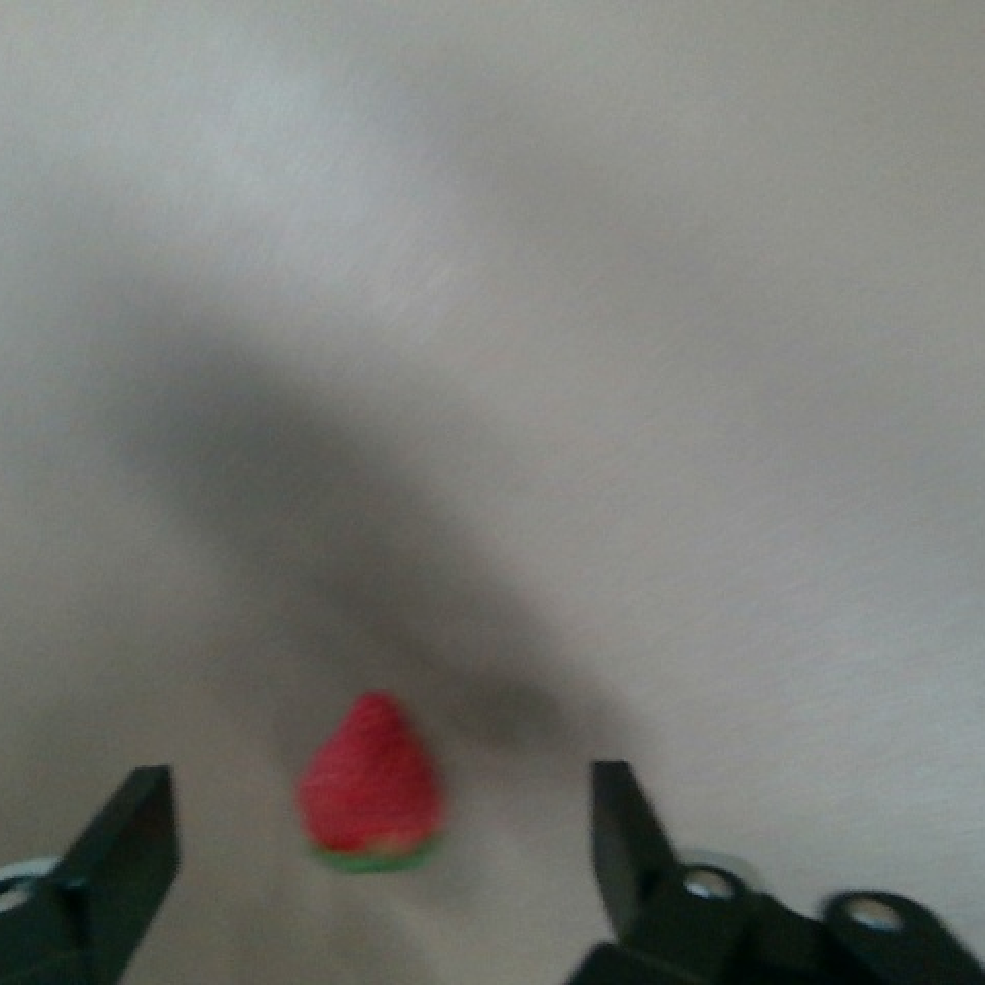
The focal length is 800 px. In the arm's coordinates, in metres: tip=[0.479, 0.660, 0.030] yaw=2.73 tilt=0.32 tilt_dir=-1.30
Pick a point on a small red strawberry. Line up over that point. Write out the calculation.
Small red strawberry: at (372, 789)
Going straight down, the gripper lands at: (418, 754)
Error right in the picture ≈ -0.009 m
Error up in the picture ≈ -0.007 m
Picture right, in the arm's axes = (cos(yaw), sin(yaw)) = (cos(2.73), sin(2.73)) = (-0.916, 0.400)
Picture up, in the arm's axes = (-sin(yaw), cos(yaw)) = (-0.400, -0.916)
Move = error right · picture right + error up · picture up = -0.009 · (-0.916, 0.400) + (-0.007) · (-0.400, -0.916) = (0.011, 0.003) m
New position = tip + move = (0.479, 0.660) + (0.011, 0.003) = (0.490, 0.663) m
Distance to move = √(0.011² + 0.003²) = 0.011 m
Lined up before moving (within 0.02 m)? 0.011 < 0.02, so yes
